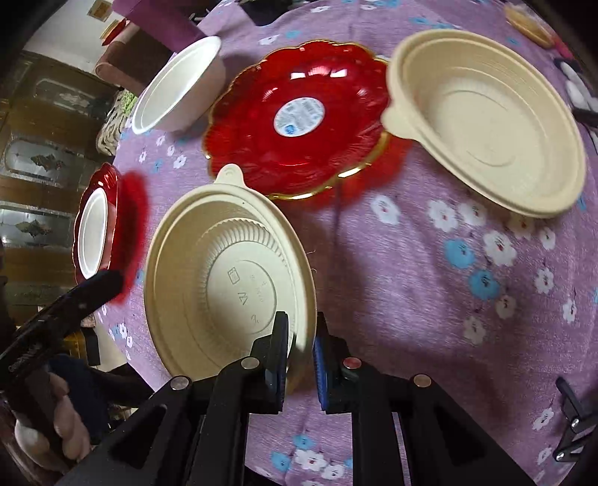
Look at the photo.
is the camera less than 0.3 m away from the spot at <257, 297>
yes
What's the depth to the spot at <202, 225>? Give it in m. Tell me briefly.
The spot at <202, 225> lies at roughly 0.152 m from the camera.
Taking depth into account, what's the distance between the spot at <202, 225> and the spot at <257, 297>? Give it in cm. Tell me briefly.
Between the spot at <202, 225> and the spot at <257, 297>, the distance is 6.4 cm.
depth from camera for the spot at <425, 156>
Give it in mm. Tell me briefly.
The distance from the camera to the spot at <425, 156> is 125 mm.
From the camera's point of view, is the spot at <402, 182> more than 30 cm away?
no
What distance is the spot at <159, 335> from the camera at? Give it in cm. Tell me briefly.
The spot at <159, 335> appears at a camera distance of 14.9 cm.
